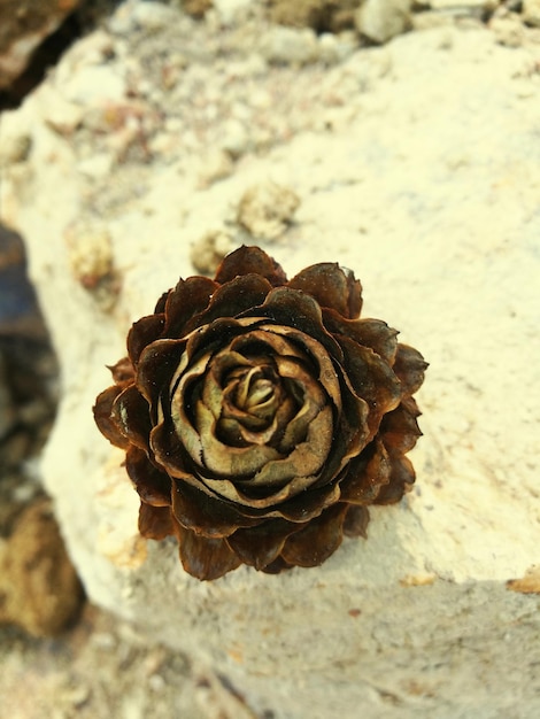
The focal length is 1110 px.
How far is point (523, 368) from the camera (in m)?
0.231
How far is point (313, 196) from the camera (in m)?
0.257
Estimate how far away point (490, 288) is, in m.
0.238
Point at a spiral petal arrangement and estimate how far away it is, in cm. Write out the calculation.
Pixel: (262, 415)
Edge pixels: (179, 553), (352, 272)
Span in the image = √((352 − 179)² + (553 − 272)²) = 330 px
Actual span ≈ 5.8 cm
Depth = focal length × actual span / span in the image = 1110 × 5.8 / 330 = 19.5 cm
